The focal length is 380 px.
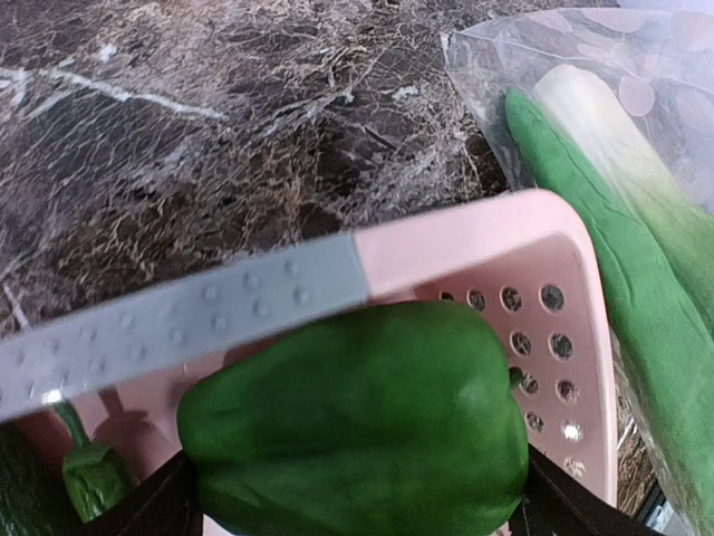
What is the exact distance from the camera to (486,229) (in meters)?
0.072

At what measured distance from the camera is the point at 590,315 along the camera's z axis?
0.086 m

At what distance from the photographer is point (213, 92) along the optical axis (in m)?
0.135

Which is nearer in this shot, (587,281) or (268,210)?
(587,281)

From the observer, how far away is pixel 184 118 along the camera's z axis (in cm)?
13.1

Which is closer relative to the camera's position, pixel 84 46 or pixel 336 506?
pixel 336 506

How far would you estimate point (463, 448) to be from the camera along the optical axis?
0.071 meters

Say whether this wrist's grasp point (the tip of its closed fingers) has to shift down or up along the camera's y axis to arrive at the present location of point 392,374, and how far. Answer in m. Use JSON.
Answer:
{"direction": "up", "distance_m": 0.033}

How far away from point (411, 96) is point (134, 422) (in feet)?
0.597

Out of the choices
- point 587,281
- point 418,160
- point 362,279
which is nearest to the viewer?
point 362,279

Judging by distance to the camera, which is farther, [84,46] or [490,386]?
[84,46]

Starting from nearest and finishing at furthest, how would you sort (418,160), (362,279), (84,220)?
(362,279), (84,220), (418,160)

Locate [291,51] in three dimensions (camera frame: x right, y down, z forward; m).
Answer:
(-0.024, -0.095, 0.149)

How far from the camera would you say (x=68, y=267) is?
0.365 ft

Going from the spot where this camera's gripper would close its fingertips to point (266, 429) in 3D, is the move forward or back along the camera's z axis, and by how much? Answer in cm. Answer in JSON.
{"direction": "back", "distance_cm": 1.7}

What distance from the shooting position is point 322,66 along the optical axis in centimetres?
15.4

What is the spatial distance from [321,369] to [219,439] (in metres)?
0.028

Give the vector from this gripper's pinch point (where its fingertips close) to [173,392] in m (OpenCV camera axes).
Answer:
(-0.063, -0.011, 0.026)

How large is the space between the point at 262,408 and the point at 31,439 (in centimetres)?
9.8

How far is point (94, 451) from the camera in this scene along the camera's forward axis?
87 millimetres

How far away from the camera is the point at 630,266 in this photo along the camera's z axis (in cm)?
11.2

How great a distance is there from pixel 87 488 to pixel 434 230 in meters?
0.115

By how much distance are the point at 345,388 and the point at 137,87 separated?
0.443ft

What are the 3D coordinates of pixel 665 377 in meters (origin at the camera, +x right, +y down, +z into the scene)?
(0.104, 0.035, 0.091)

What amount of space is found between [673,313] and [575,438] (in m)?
0.054

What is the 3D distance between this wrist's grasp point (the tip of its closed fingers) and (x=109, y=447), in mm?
75

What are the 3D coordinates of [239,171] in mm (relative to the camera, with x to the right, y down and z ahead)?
(-41, -37, 138)
